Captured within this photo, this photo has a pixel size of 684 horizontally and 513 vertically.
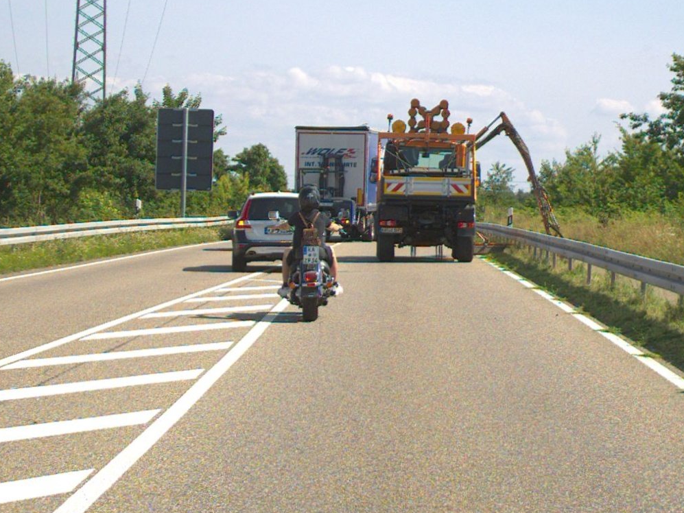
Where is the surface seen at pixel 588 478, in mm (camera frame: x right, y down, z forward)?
(1347, 1200, 12805)

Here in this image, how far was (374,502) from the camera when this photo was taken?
1158cm

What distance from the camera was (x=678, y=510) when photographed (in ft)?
37.4

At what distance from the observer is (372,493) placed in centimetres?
1188

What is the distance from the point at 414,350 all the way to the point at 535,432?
755cm

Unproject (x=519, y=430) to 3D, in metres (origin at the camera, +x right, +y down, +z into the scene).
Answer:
(1.15, 1.12, 15.23)

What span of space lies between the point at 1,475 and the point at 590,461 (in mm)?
3315

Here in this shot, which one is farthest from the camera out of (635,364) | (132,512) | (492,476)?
(635,364)

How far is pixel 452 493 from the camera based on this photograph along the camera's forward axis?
39.1ft

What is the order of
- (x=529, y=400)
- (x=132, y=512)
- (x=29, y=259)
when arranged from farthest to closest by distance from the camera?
(x=29, y=259) → (x=529, y=400) → (x=132, y=512)

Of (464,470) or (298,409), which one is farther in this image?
(298,409)

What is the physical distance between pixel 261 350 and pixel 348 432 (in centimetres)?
735

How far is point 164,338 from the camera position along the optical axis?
23978mm

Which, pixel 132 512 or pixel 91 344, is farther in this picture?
pixel 91 344

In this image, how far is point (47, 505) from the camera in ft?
37.3

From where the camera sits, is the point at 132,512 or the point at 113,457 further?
the point at 113,457

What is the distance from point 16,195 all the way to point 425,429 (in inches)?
2466

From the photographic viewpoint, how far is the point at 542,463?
43.8ft

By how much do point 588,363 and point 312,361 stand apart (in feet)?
8.13

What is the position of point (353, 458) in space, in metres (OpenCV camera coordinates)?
(0.07, 1.16, 13.62)

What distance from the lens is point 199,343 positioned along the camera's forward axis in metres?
23.0

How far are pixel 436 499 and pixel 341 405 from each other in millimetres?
5148

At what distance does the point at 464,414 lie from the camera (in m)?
16.2
